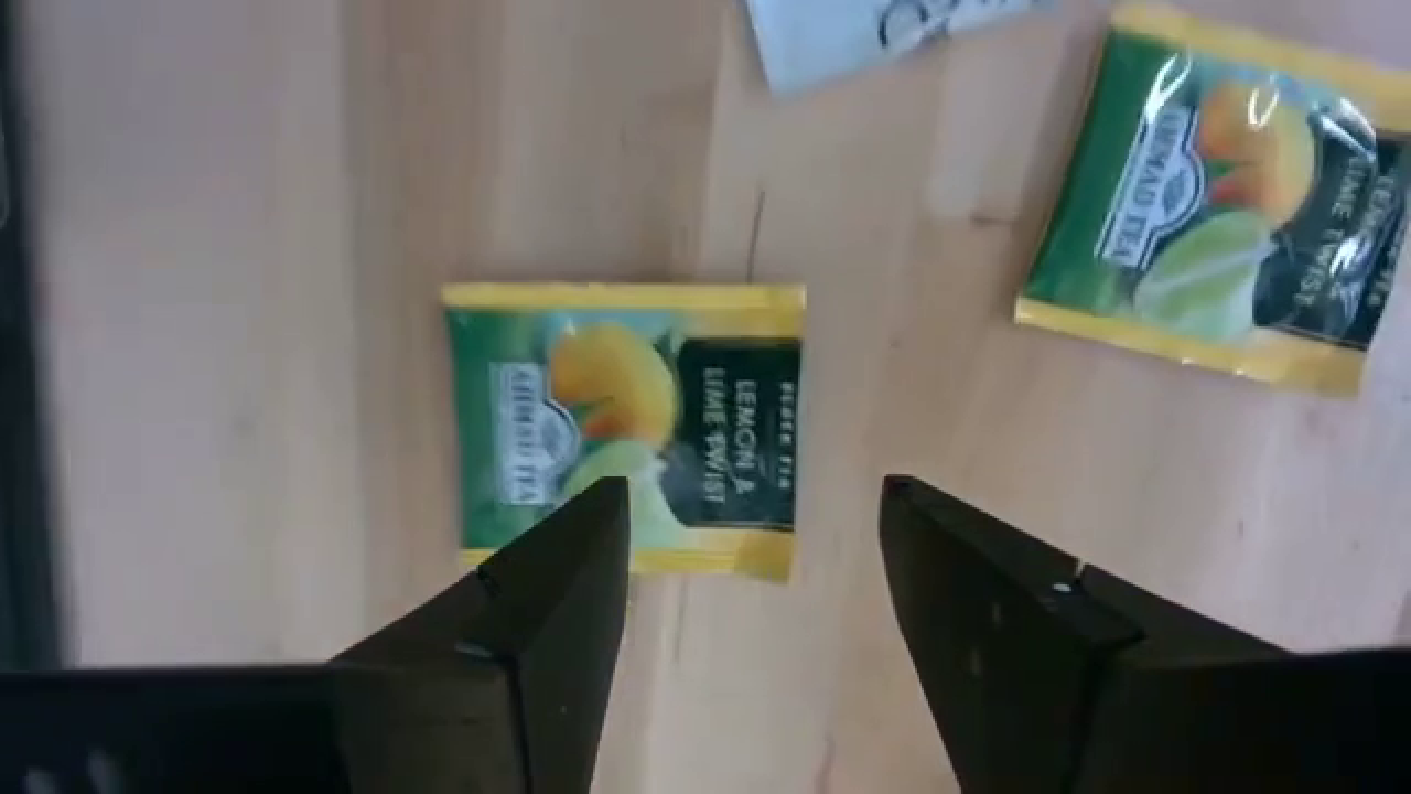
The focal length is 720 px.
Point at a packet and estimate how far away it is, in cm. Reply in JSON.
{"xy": [625, 378], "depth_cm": 15.2}
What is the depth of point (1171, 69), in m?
0.140
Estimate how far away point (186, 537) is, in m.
0.163
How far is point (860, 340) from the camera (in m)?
0.154
